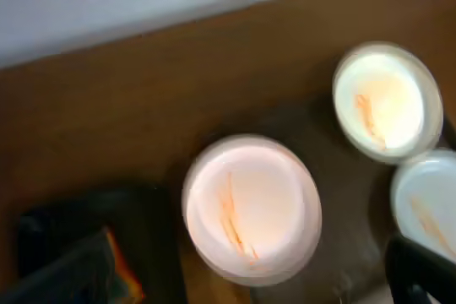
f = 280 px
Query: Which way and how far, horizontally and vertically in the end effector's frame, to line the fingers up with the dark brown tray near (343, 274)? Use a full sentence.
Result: The in-plane displacement from the gripper axis to the dark brown tray near (343, 274) amounts to 5.1 in right and 9.9 in down.
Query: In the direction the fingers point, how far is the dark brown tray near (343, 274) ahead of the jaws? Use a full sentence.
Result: Along the gripper's pointing direction, the dark brown tray near (343, 274) lies ahead of the fingertips by 7.9 in.
